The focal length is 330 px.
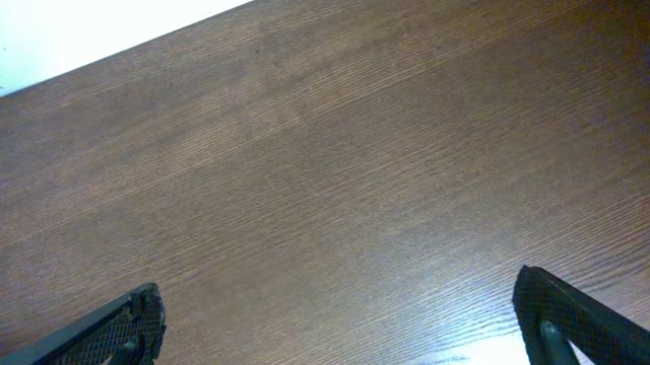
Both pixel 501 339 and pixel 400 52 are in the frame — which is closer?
pixel 501 339

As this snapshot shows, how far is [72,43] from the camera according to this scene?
312 millimetres

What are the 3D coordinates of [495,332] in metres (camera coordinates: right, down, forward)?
(0.164, 0.143, 0.310)

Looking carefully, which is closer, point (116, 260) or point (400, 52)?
point (116, 260)

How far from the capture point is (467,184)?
1.085ft

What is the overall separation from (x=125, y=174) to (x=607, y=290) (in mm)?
487

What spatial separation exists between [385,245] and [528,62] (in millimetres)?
252

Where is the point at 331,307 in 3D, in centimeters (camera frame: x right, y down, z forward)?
(0.9, 12.0, 31.1)

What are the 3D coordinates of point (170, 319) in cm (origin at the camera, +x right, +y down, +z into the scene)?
(-14.2, 13.0, 30.6)

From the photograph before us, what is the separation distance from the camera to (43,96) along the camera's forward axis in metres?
0.336

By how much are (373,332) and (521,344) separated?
14.1cm

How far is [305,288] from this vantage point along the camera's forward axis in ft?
1.026

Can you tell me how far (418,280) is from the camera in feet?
1.036

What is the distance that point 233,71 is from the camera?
0.344 meters

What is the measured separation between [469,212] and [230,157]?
245 mm

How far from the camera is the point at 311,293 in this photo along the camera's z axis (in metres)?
0.312

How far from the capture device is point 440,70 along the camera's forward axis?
349 mm

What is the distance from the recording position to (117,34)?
0.326m

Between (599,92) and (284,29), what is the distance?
343mm

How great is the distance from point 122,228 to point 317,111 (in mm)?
224
